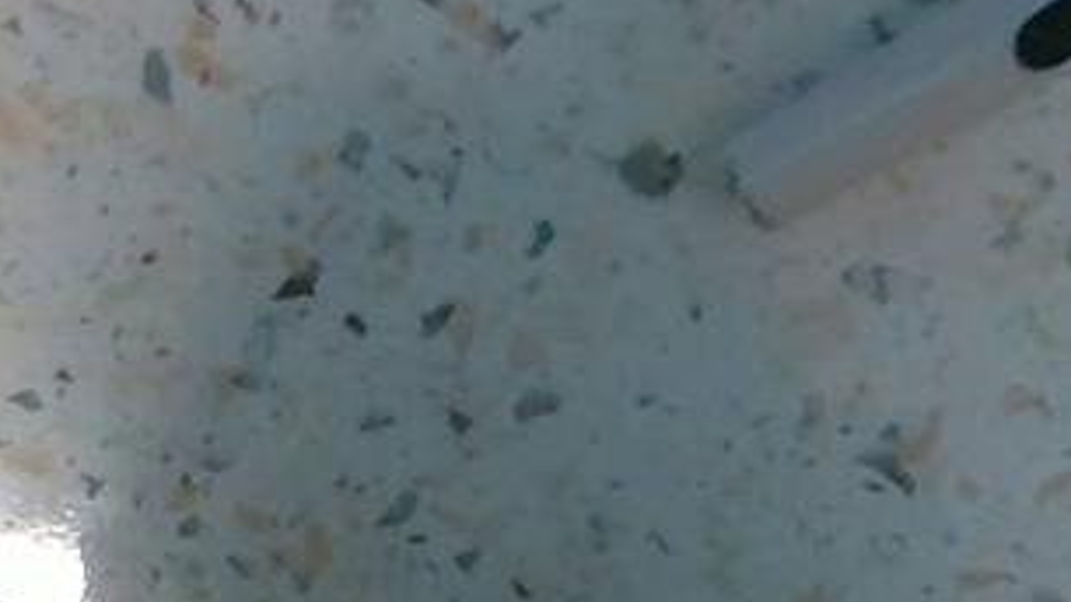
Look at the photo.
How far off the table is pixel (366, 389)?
0 mm
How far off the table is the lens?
86 mm
